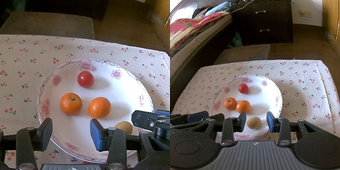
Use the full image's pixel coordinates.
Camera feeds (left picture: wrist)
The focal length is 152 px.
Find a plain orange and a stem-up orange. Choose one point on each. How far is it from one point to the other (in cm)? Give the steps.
Plain orange: pixel (99, 107), depth ≈ 21.4 cm
Stem-up orange: pixel (71, 103), depth ≈ 22.0 cm
Gap in the image plane ≈ 4.1 cm
Depth gap = 22.0 - 21.4 = 0.6 cm
Straight-line distance = sqrt(gap in the image plane^2 + depth gap^2) = sqrt(4.1^2 + 0.6^2) = 4.1 cm
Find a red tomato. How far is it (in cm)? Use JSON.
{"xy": [85, 78], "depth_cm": 25.2}
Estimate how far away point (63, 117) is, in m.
0.225
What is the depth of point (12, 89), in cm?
25.3
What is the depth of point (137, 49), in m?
0.360
